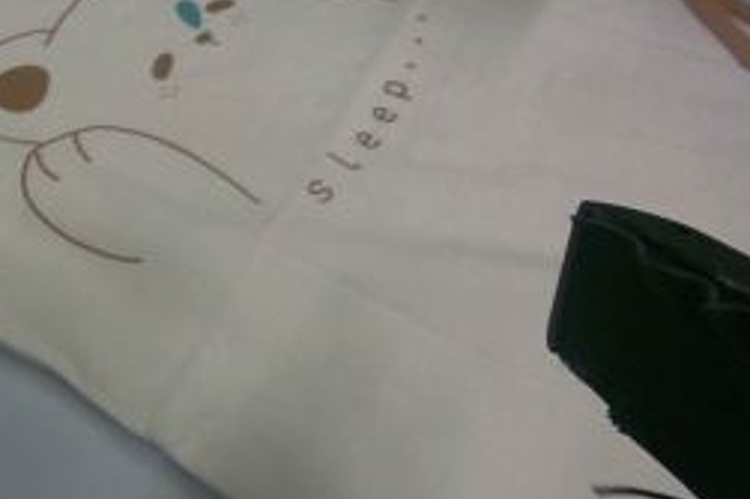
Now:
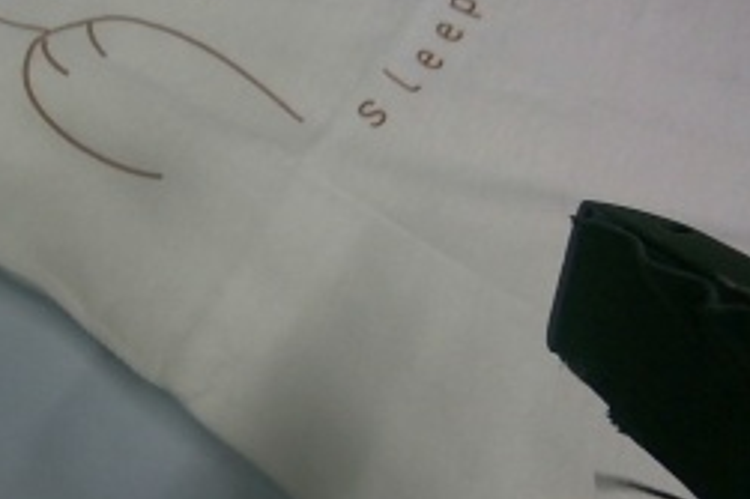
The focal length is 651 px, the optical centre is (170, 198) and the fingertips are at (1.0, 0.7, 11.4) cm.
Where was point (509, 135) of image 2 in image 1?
[441, 200]
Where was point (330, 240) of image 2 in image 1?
[288, 304]
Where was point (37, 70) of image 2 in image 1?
[33, 178]
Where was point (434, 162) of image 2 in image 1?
[376, 229]
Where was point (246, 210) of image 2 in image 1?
[214, 283]
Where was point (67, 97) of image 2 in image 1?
[59, 199]
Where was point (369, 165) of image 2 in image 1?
[319, 236]
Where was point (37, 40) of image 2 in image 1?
[32, 152]
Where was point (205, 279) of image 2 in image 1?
[181, 345]
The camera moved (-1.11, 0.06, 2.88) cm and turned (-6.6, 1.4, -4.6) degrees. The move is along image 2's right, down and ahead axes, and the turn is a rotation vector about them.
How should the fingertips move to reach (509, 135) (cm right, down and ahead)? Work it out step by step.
Same point in image 1: (441, 200)
Lens distortion: small
With the camera's turn undone = (441, 200) rotated by (6.6, -1.4, 4.6) degrees = (426, 146)
Disparity in x = 426 - 509 = -83 px
Pixels from centre = 426 - 170 = 256 px
Depth = (focal length * move right - pixels from centre * move ahead) / disparity = (651 * (-1.11) - 256 * 2.88) / (-83) = (-722.61 - 737.28) / (-83) = -1459.89 / (-83) = 17.6 cm
Right of the camera = (x - centre x) * depth / focal length = (509 - 170) * 17.6 / 651 = 9.2 cm
Down from the camera = (y - centre y) * depth / focal length = (135 - 198) * 17.6 / 651 = -1.7 cm
From the fingertips = (right, down, depth) - fingertips = (9.2, -1.7, 17.6) - (1.0, 0.7, 11.4) = (8.2, -2.4, 6.2) cm
Between the fingers? no
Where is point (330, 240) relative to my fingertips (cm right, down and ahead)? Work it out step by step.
Same point in image 1: (288, 304)
Lens distortion: small
With the camera's turn undone = (288, 304) rotated by (6.6, -1.4, 4.6) degrees = (265, 236)
Disparity in x = 265 - 330 = -65 px
Pixels from centre = 265 - 170 = 95 px
Depth = (focal length * move right - pixels from centre * move ahead) / disparity = (651 * (-1.11) - 95 * 2.88) / (-65) = (-722.61 - 273.6) / (-65) = -996.21 / (-65) = 15.3 cm
Right of the camera = (x - centre x) * depth / focal length = (330 - 170) * 15.3 / 651 = 3.8 cm
Down from the camera = (y - centre y) * depth / focal length = (240 - 198) * 15.3 / 651 = 1.0 cm
From the fingertips = (right, down, depth) - fingertips = (3.8, 1.0, 15.3) - (1.0, 0.7, 11.4) = (2.8, 0.3, 3.9) cm
Between the fingers? no
